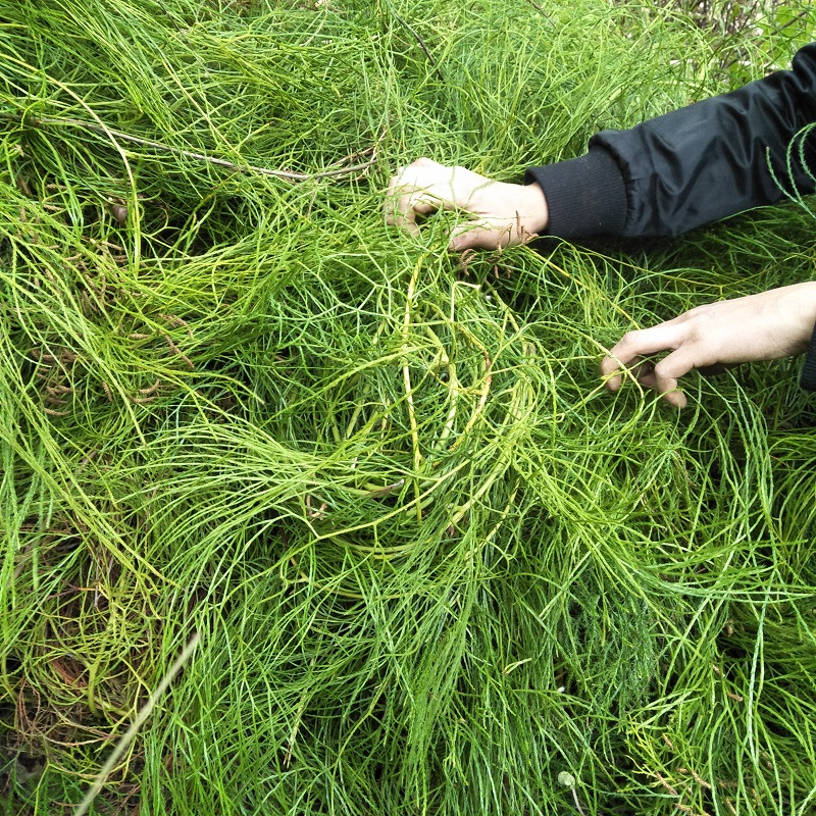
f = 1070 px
How far is the surface at (256, 171) from the black sleeve cuff at (583, 195)? Use a full sentence.
Answer:
The surface at (256, 171) and the black sleeve cuff at (583, 195) are 297 mm apart.
What's the distance from my viewpoint to the black sleeve cuff at (583, 195)? Use a full sentence.
Answer:
Measured from the camera, the black sleeve cuff at (583, 195) is 982 mm away.
What's the distance to the surface at (743, 605) from the camera position? Use a full sentence.
Answer:
The range from the camera to the surface at (743, 605) is 927 mm.
Next, the distance between the surface at (165, 50) and the surface at (743, 605). Use a full sentence.
Answer:
The surface at (165, 50) and the surface at (743, 605) are 703 mm apart.
So how far away from us is the surface at (472, 243) in this picture? Use a full sentence.
Answer:
From the viewpoint of this photo, the surface at (472, 243) is 964 mm away.
Range to the surface at (256, 171)? Use a full sentence.
Answer:
The image puts the surface at (256, 171) at a depth of 942 mm.
Find the depth of the surface at (165, 50). Use a full sentence.
Answer:
The z-distance from the camera to the surface at (165, 50) is 957 mm.
